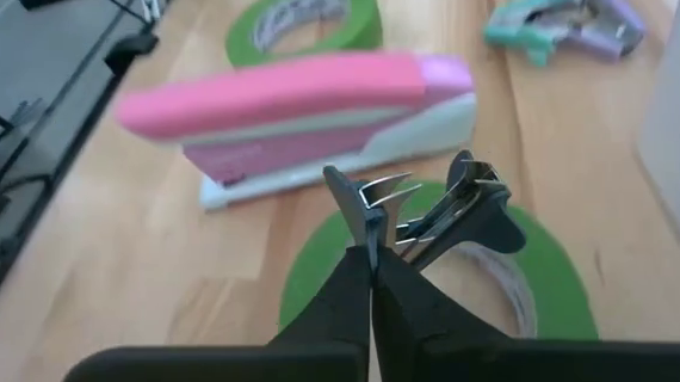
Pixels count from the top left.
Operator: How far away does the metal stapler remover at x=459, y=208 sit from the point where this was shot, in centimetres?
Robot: 12.9 cm.
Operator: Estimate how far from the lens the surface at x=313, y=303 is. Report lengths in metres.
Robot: 0.071 m.
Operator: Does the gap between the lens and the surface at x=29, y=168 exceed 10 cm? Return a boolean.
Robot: True
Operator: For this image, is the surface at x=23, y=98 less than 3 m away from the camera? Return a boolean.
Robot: True
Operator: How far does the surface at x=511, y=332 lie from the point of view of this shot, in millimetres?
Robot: 158 mm.
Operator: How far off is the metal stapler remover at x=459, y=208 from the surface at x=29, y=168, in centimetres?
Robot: 34.9 cm.
